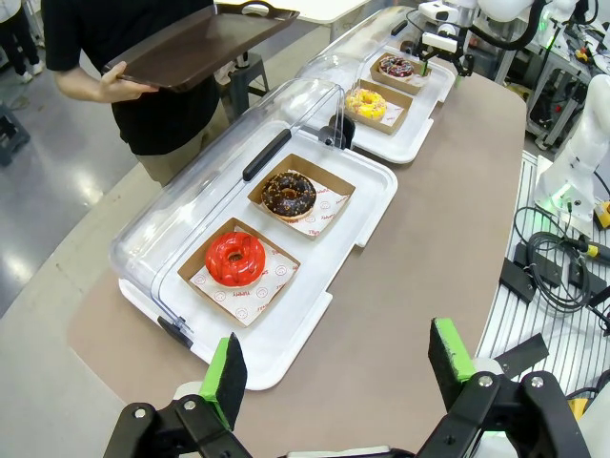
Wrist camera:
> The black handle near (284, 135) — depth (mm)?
Around 421 mm
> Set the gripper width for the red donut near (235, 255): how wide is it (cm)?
Around 9.0 cm
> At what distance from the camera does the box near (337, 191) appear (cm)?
Around 61.9 cm
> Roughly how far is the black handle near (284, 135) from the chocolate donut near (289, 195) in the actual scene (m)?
Around 0.174 m
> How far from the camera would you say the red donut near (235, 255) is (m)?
Around 0.518 m
